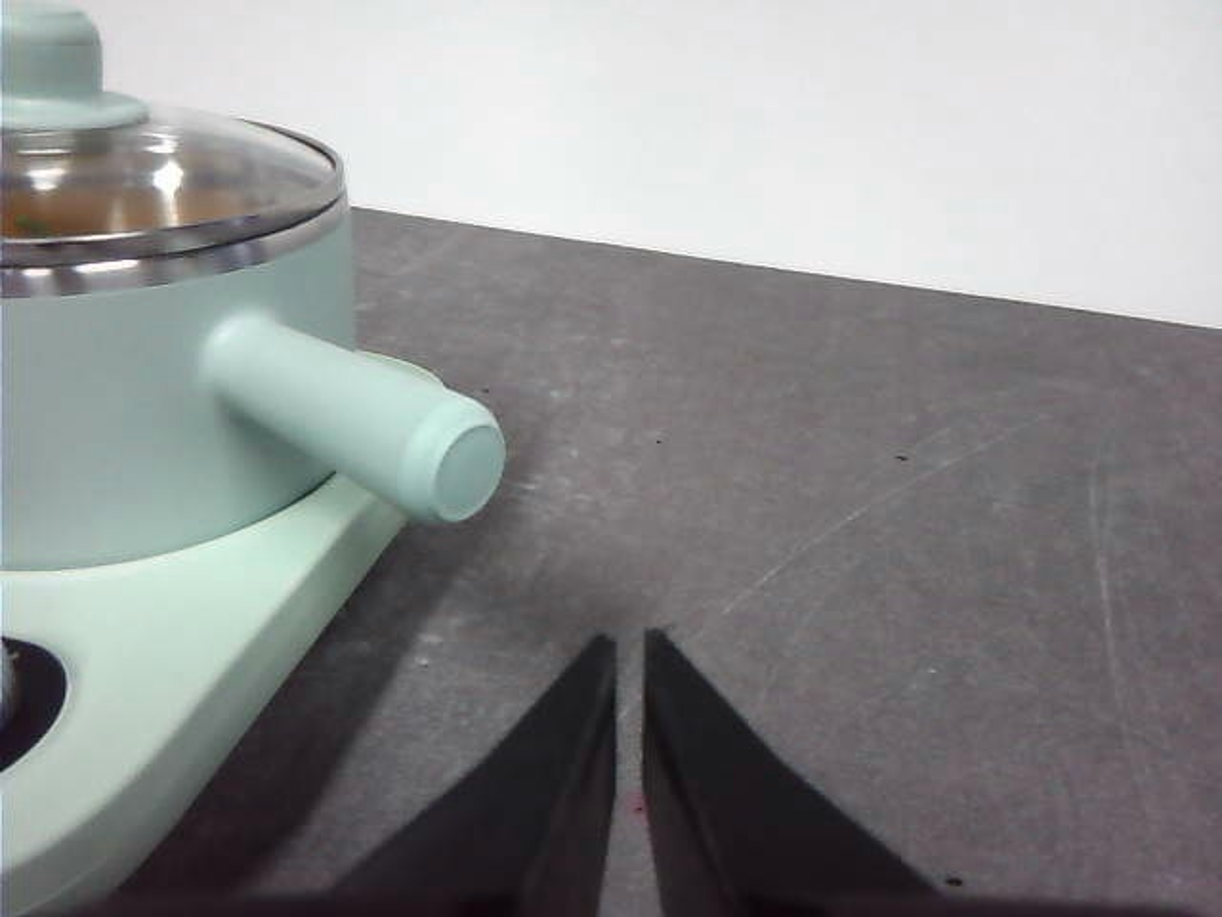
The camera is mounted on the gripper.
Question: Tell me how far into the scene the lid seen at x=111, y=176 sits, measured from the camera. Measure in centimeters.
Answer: 25.3 cm

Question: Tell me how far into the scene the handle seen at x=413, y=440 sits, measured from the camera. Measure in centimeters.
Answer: 19.4 cm

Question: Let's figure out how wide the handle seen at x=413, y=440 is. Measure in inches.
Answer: 1.1 in

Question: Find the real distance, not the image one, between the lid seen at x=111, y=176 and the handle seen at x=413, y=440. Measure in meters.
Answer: 0.142 m

